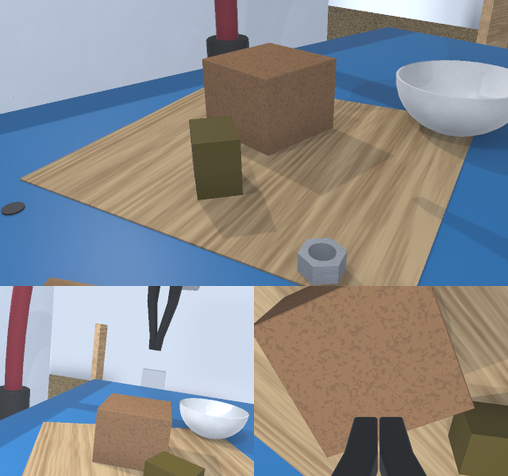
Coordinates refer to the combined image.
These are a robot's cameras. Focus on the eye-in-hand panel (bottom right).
distance from camera to the block at column 493, row 442:
296 mm.
the block at column 493, row 442 distance from the box at column 364, row 352:
144 mm.
depth to the box at column 364, row 352:
228 mm.
